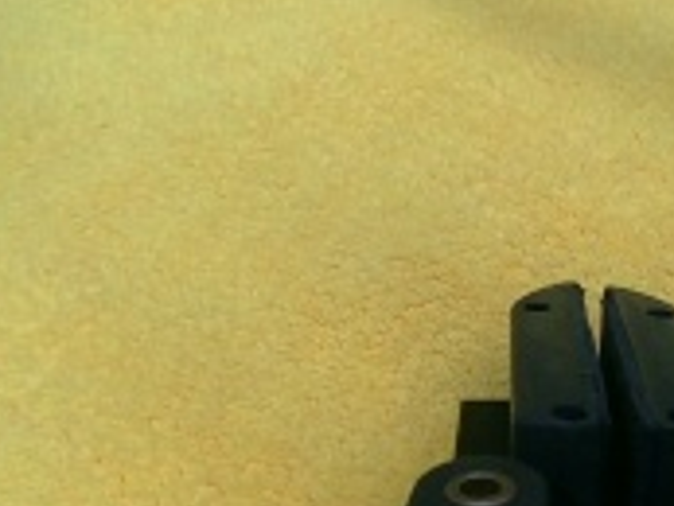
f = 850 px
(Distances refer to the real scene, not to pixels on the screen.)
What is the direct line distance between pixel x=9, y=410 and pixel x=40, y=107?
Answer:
2 inches
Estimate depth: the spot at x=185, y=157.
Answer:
5 inches
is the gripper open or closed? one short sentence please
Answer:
the gripper looks almost fully closed, with just a thin gap between its fingers.
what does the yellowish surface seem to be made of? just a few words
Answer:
soft, carpet-like fabric
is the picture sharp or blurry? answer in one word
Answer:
blurry
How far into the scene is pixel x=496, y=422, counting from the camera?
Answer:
3 inches
